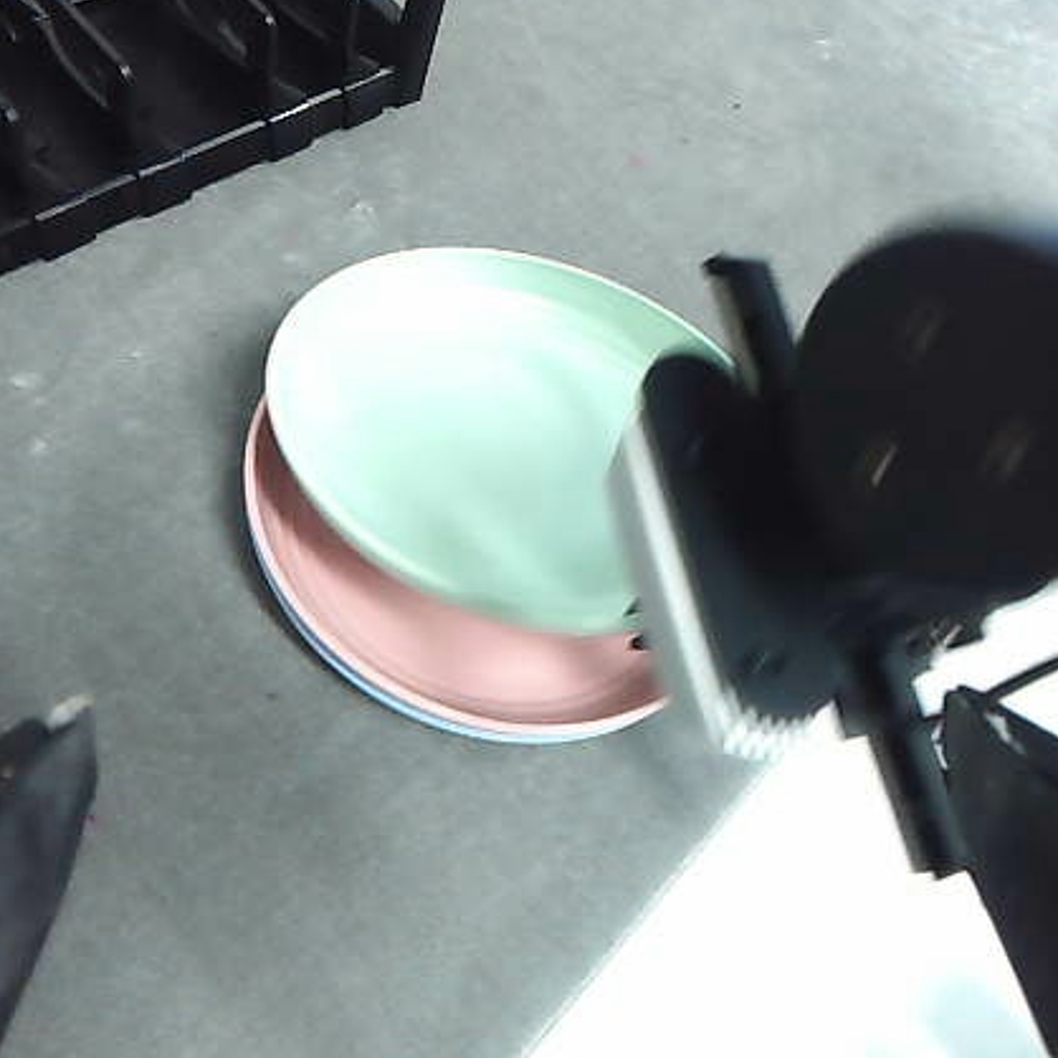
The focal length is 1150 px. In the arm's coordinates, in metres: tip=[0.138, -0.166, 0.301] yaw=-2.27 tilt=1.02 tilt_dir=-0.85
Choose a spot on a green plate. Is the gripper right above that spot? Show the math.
Green plate: at (449, 429)
Spot straight below the gripper: below the image
Gap right in the image ≈ 0.029 m
Gap up in the image ≈ 0.230 m
Image right, in the arm's axes = (cos(yaw), sin(yaw)) = (cos(-2.27), sin(-2.27)) = (-0.644, -0.765)
Image up, in the arm's axes = (-sin(yaw), cos(yaw)) = (0.765, -0.644)
Move = gap right × image right + gap up × image up = 0.029 × (-0.644, -0.765) + 0.230 × (0.765, -0.644) = (0.157, -0.170) m
New position = tip + move = (0.138, -0.166) + (0.157, -0.170) = (0.295, -0.336) m
Length of the move = √(0.157² + (-0.170)²) = 0.231 m
Lined up (within 0.02 m)? 0.231 ≥ 0.02, so no
